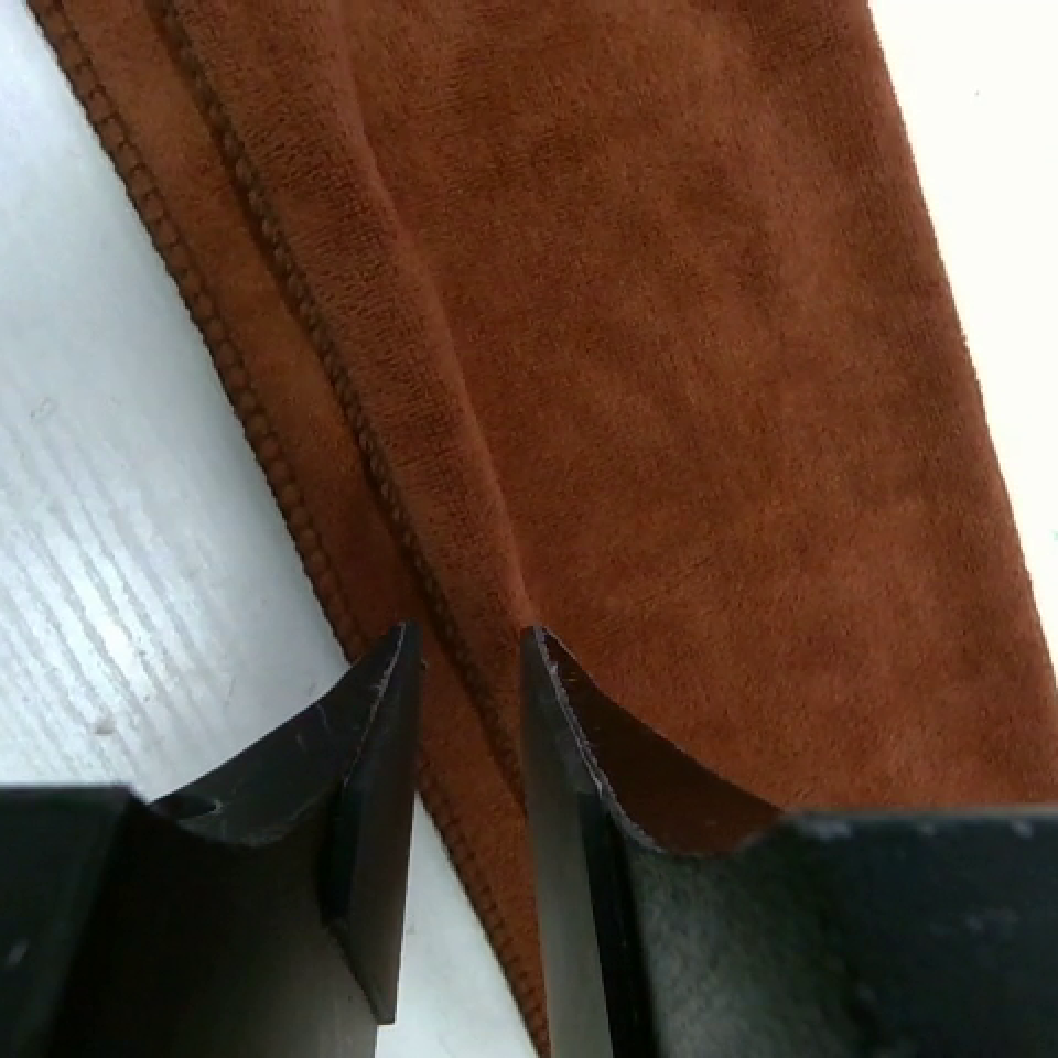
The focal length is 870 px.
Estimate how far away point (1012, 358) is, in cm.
20.2
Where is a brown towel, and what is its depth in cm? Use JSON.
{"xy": [569, 298], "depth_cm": 16.9}
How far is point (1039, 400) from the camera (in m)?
0.20
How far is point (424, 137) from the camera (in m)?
0.16
